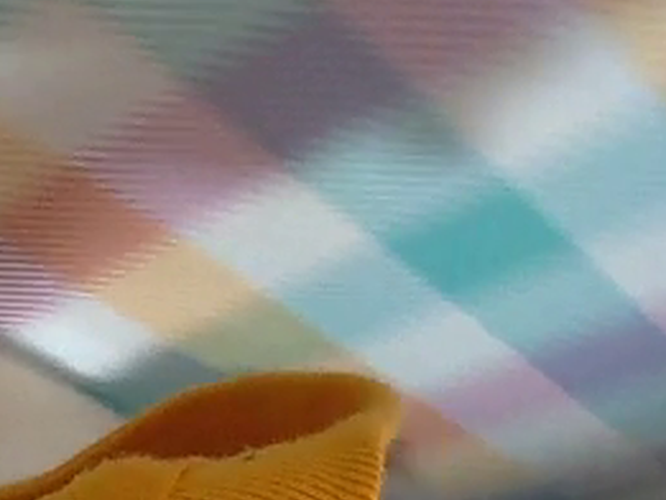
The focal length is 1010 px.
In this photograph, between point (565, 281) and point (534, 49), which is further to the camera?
point (565, 281)

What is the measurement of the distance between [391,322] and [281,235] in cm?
12.3

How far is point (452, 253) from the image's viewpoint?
2.109 feet

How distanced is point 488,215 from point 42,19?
286 mm

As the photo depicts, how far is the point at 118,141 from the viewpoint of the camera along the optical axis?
541mm

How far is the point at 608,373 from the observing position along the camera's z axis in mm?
770

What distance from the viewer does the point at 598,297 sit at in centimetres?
69.2

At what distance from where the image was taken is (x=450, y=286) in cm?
67.1

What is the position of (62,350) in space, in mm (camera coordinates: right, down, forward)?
(-193, 73, 700)

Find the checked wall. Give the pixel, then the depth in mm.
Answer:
(412, 11), 489 mm

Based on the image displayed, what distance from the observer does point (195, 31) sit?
48.5 centimetres

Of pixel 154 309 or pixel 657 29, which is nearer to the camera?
pixel 657 29

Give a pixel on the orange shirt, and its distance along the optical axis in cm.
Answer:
[233, 498], 8.1 cm

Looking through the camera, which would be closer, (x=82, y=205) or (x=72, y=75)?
(x=72, y=75)

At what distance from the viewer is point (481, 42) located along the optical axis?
507 mm

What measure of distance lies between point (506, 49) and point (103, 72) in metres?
0.20

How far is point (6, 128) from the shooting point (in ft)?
1.72

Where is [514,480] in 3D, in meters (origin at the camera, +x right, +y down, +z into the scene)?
(0.153, 0.200, 0.912)

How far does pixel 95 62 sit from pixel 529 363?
405mm
